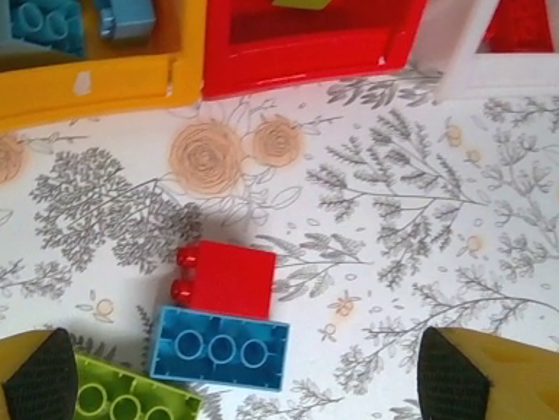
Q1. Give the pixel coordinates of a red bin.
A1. x=304, y=54

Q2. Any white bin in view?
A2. yes

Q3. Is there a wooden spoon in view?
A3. no

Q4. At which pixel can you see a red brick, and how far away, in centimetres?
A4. x=522, y=10, 35.9 cm

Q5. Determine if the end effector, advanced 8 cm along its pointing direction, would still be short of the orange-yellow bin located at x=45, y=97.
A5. yes

